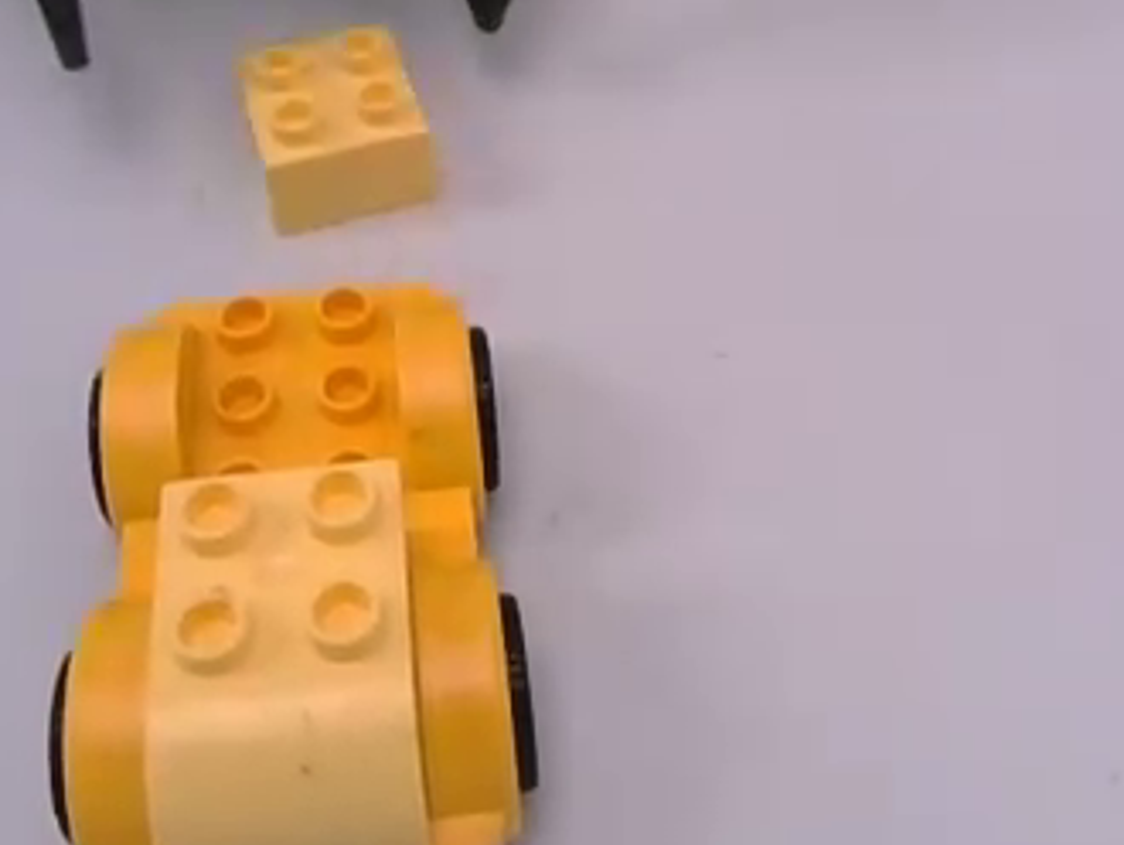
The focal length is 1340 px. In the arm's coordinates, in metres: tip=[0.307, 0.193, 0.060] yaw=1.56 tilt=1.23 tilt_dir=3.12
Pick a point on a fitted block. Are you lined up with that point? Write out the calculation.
Fitted block: at (287, 676)
Where the gripper would land if lowered vertically: below the image
Error right in the image ≈ -0.033 m
Error up in the image ≈ 0.034 m
Image right, in the arm's axes = (cos(yaw), sin(yaw)) = (cos(1.56), sin(1.56)) = (0.011, 1.000)
Image up, in the arm's axes = (-sin(yaw), cos(yaw)) = (-1.000, 0.011)
Move = error right · image right + error up · image up = -0.033 · (0.011, 1.000) + 0.034 · (-1.000, 0.011) = (-0.034, -0.033) m
Target = tip + move = (0.307, 0.193) + (-0.034, -0.033) = (0.273, 0.160) m
Length of the move = √((-0.034)² + (-0.033)²) = 0.047 m
Lined up (within 0.02 m)? 0.047 ≥ 0.02, so no
